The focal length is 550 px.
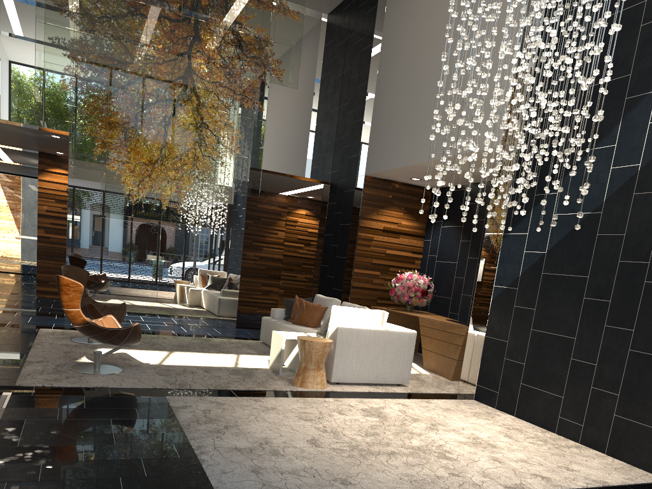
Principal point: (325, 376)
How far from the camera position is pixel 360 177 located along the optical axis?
8973 millimetres

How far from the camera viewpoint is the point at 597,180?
4.85 metres

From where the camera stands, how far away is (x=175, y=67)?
781 cm

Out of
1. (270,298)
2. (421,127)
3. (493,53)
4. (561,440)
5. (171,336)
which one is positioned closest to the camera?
(561,440)

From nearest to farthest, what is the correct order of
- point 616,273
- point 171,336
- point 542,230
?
point 616,273, point 542,230, point 171,336

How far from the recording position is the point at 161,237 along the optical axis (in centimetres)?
911

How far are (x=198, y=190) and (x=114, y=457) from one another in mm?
5985

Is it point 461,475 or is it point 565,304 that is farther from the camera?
point 565,304

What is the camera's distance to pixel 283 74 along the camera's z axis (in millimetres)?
8412

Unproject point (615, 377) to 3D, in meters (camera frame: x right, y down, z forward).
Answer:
(2.44, 0.01, 4.63)

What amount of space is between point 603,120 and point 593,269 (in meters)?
1.30

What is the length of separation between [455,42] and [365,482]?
19.6ft

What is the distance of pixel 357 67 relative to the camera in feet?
30.1

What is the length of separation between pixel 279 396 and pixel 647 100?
4.01 meters

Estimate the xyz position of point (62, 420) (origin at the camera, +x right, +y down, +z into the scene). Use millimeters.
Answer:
(-1880, 315, 3920)

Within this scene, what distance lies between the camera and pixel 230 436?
399cm

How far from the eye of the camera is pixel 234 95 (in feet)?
26.9

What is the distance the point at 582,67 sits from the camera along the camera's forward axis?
5030mm

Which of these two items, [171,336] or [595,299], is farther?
[171,336]

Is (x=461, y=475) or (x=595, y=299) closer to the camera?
(x=461, y=475)

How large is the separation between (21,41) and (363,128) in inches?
201

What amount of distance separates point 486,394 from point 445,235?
12.6 feet

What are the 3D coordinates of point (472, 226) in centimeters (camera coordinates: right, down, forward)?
(223, -228, 837)
